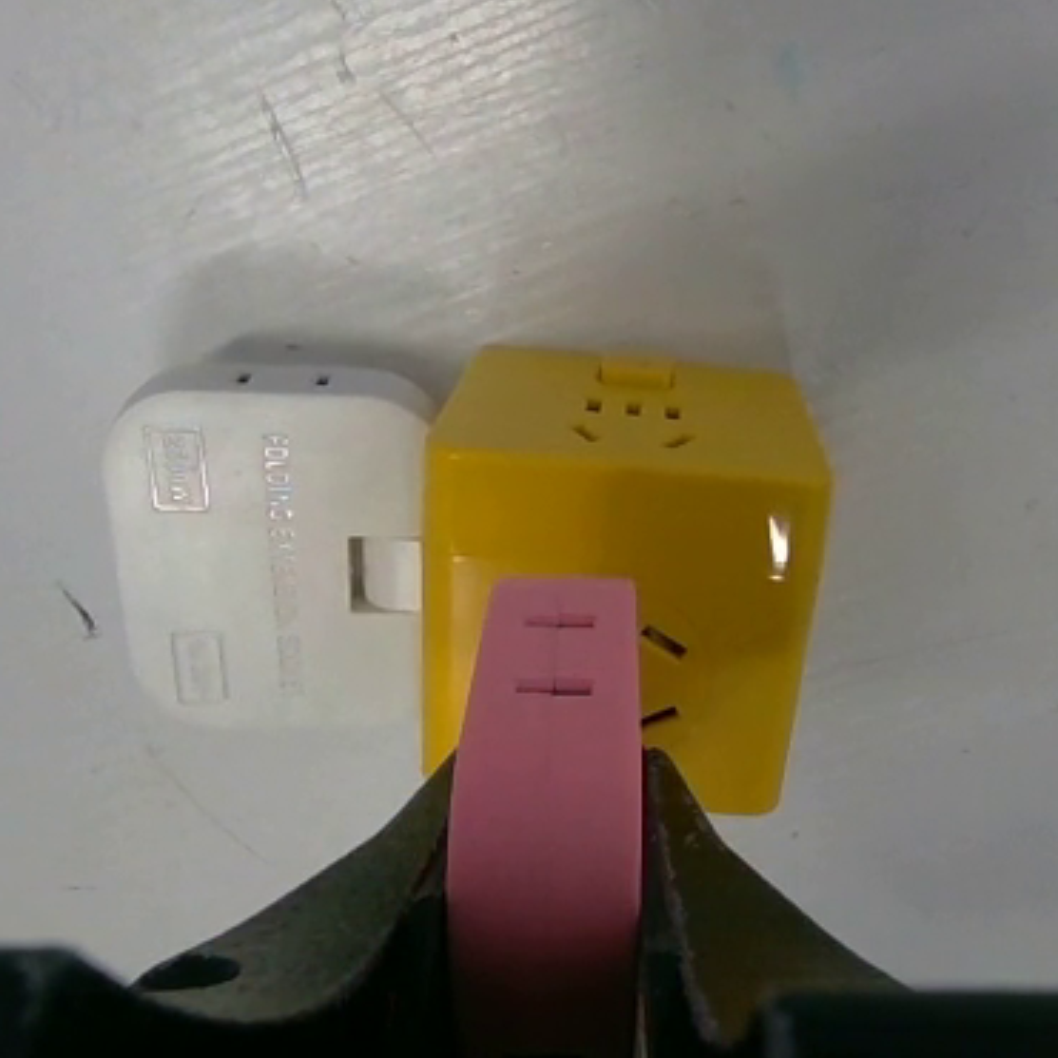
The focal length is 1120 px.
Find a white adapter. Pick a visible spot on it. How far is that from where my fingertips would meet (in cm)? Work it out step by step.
Where the fingertips would meet: pixel (570, 770), depth ≈ 14.9 cm
White adapter: pixel (260, 480), depth ≈ 18.6 cm
Forward = object depth - fingertip depth = 18.6 - 14.9 = 3.7 cm
Right of the fingertips ≈ -5.3 cm
Down from the fingertips ≈ -4.4 cm
Straight-line distance = √(forward² + right² + down²) = √(3.7² + (-5.3)² + (-4.4)²) = 7.8 cm
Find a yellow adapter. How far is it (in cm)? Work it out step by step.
Pixel: (665, 474)
Edge pixels: (427, 557), (813, 599)
Apparent size = √((813 - 427)² + (599 - 557)²) = 388 px
Physical size ≈ 5.7 cm
Depth = focal length × physical size / apparent size = 1120 × 5.7 / 388 = 16.5 cm
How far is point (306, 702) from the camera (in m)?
0.20
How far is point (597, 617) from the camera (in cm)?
13.0
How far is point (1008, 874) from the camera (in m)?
0.26
